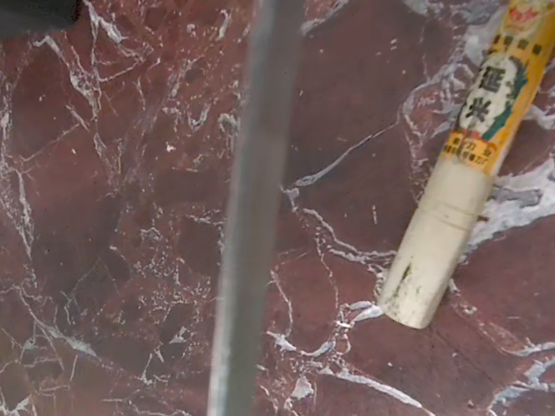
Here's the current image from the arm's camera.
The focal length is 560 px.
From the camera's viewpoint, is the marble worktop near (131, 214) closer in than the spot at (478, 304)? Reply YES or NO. NO
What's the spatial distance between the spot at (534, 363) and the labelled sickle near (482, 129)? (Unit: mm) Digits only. 91
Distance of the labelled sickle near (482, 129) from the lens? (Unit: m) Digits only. 0.231
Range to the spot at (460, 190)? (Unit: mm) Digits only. 235
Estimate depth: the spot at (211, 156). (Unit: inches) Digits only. 13.3
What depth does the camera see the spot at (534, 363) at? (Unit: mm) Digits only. 237
